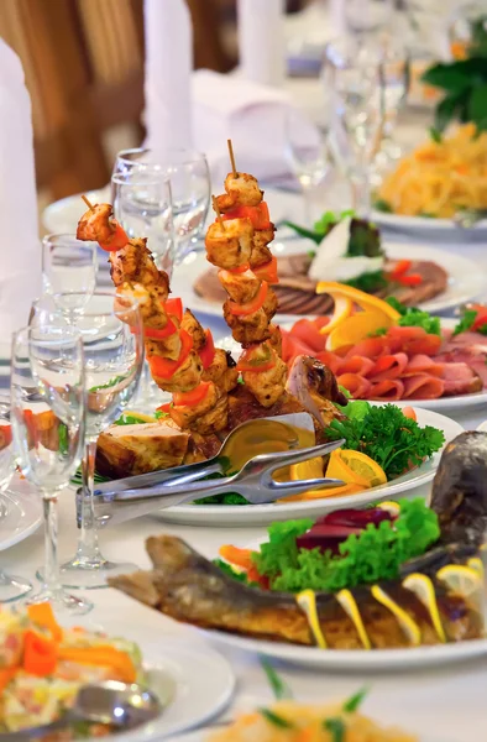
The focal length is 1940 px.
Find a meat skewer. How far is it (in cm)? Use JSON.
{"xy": [247, 281], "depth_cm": 138.1}
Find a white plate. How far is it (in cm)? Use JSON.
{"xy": [315, 506], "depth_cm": 133.2}
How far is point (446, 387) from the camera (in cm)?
160.5
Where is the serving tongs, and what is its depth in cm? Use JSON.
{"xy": [190, 491], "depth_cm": 133.5}
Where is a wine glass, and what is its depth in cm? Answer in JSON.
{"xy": [103, 408], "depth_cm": 125.6}
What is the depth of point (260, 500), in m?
1.35
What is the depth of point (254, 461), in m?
1.35
